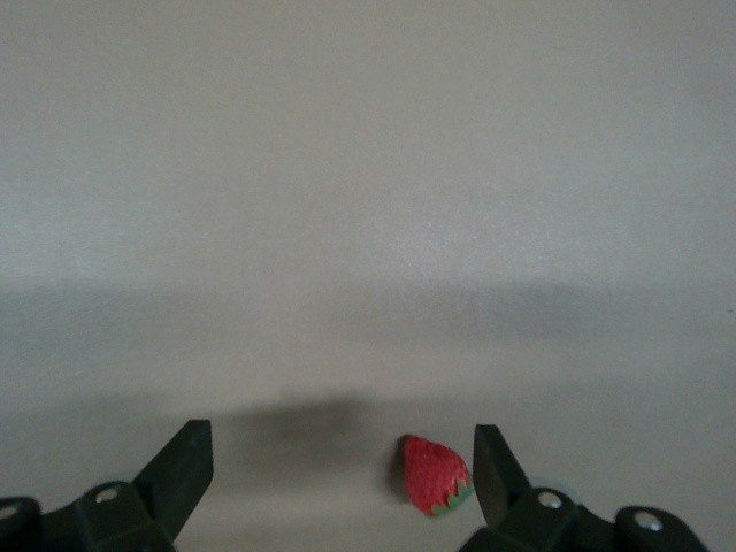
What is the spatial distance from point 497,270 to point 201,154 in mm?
157

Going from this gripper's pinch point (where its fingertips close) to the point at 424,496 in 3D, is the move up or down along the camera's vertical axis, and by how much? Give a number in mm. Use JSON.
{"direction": "down", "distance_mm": 34}

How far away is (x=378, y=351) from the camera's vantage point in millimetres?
221

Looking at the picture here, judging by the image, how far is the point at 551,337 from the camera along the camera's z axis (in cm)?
23.9

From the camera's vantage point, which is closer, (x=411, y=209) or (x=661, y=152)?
(x=411, y=209)

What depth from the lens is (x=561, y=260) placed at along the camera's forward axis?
24.0cm

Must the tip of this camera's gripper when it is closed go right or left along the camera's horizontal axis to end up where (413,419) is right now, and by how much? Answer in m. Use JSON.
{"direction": "right", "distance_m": 0.031}

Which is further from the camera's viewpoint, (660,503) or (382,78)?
(660,503)

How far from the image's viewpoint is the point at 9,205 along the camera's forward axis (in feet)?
0.629

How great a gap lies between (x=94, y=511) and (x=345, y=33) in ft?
0.710

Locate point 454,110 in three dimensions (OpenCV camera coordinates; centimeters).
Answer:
(4.3, -8.8, 22.9)

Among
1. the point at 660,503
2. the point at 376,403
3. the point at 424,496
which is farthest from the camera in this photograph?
the point at 660,503

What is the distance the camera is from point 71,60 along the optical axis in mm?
196

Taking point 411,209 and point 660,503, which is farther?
point 660,503

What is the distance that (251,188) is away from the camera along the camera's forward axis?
8.27 inches

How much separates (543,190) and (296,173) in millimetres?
131

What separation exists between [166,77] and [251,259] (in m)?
0.092

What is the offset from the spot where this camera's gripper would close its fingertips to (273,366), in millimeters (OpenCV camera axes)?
(-36, -22, 48)

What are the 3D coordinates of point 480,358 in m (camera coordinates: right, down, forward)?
(0.056, 0.040, 0.231)

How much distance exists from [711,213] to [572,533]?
24.4cm

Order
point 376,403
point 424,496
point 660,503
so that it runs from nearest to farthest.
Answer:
point 424,496
point 376,403
point 660,503

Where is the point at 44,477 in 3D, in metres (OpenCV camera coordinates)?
(-0.144, 0.086, 0.194)

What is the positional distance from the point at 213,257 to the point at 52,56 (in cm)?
11.1

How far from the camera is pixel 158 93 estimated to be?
0.203 metres

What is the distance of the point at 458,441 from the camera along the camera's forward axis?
9.01 inches

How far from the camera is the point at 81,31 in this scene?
197 millimetres

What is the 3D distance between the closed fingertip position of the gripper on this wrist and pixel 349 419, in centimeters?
5.5
